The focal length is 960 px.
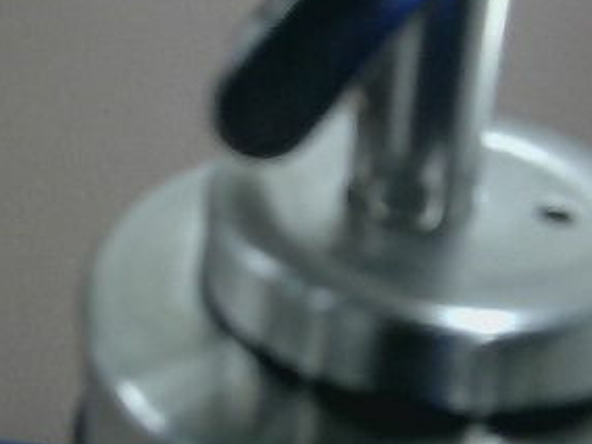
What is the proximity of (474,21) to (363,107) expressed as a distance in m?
0.02

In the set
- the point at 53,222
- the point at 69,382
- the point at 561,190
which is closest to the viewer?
the point at 561,190

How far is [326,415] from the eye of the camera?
11.9cm

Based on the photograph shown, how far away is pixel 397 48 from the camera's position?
0.12 m

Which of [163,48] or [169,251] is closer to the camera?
[169,251]

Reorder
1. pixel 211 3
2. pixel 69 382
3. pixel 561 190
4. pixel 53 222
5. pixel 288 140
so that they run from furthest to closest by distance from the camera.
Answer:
pixel 211 3 > pixel 53 222 > pixel 69 382 > pixel 561 190 > pixel 288 140

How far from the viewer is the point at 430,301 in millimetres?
119

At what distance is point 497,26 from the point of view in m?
0.13

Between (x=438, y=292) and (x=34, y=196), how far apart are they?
0.24 meters

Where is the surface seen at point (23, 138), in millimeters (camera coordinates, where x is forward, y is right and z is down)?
(352, -101, -31)

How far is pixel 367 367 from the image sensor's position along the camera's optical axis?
0.12 m

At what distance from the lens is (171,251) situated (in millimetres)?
146

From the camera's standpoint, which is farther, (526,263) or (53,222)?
(53,222)

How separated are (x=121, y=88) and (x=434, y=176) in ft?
0.91

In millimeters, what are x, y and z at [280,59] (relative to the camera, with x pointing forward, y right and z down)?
(108, -2, -18)

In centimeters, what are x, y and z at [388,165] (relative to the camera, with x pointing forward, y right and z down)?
(13.0, 1.2, -0.7)

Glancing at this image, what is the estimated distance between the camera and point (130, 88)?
0.39 m

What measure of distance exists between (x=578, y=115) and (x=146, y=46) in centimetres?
19.0

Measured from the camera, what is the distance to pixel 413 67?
0.408ft

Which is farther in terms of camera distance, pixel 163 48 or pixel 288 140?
pixel 163 48

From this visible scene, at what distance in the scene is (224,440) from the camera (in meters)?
0.12
